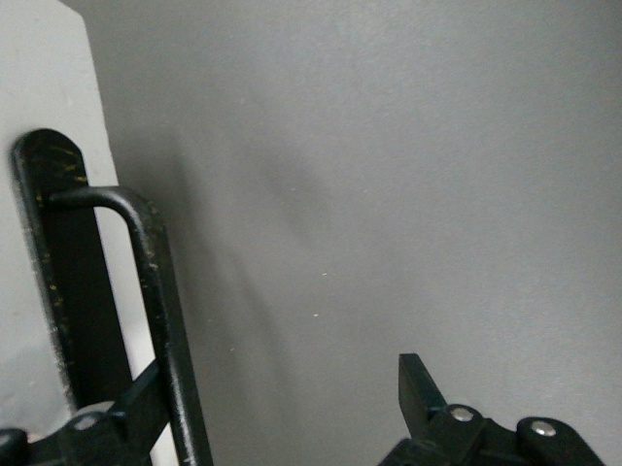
**What's the distance to the spot at (298,220) from the camera position?**
27.3 centimeters

**How far away does the spot at (311,430) sit from the point where this was shot?**
29.7 centimeters

**Depth estimate for the spot at (166,44), please.**
26.5 centimeters

**How far away from the viewer does the spot at (459,168) sit?**
25.4 centimeters

